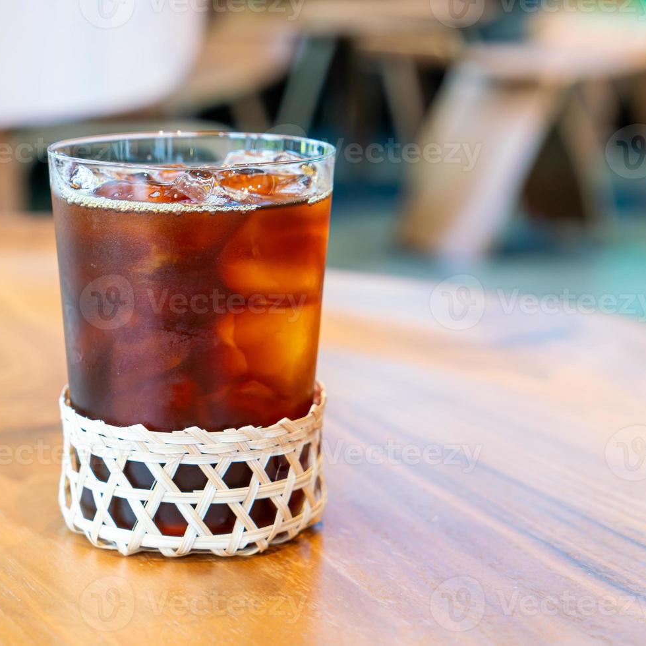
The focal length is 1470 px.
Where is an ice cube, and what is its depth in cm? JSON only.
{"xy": [267, 158], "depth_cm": 45.9}
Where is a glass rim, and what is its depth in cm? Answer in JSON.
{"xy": [183, 133], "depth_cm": 46.5}
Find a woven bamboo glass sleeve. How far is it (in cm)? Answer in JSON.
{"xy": [192, 501], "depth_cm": 42.4}
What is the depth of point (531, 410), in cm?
53.0
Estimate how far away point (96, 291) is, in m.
0.428
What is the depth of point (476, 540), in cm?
43.9
